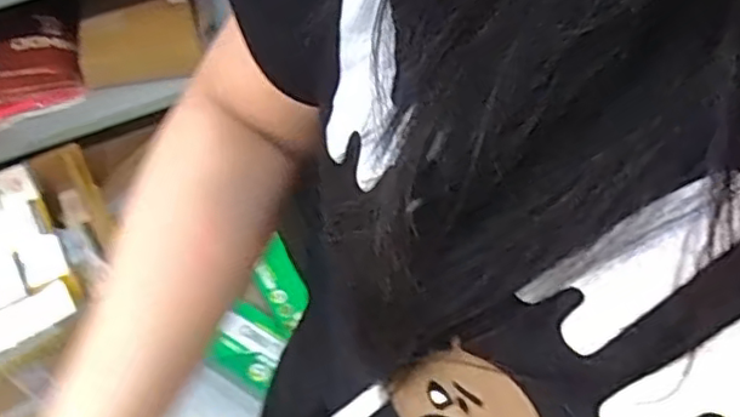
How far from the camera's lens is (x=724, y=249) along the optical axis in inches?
7.59

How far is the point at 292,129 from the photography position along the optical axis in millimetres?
359

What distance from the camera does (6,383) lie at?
995 mm

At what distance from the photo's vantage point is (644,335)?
0.712 ft

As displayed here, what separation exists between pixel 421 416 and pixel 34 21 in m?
1.083

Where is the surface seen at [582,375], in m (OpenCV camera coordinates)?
(0.063, 0.050, 0.235)

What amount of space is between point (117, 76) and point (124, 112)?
0.214 feet

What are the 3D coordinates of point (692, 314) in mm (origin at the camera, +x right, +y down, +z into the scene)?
(82, 27, 204)

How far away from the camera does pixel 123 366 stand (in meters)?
0.336

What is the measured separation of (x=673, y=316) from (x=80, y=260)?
109.0 centimetres

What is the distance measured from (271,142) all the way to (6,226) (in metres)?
0.850

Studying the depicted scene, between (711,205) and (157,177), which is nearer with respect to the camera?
(711,205)

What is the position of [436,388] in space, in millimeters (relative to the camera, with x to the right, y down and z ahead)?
(23, 69, 286)

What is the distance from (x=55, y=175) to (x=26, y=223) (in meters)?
0.168

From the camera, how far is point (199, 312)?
0.357m

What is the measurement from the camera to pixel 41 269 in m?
0.998

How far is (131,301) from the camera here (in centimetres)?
33.8

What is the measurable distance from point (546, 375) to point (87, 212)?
3.700 ft

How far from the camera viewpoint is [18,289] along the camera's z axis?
0.976 m
